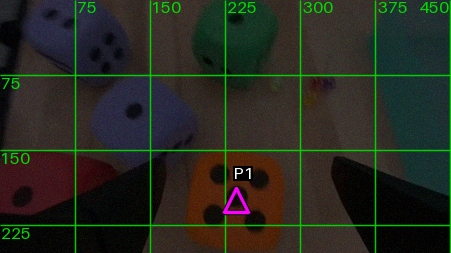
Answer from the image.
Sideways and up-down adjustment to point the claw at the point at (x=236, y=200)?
left 0.3 cm; down 6.4 cm

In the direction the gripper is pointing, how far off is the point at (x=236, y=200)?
5.6 cm

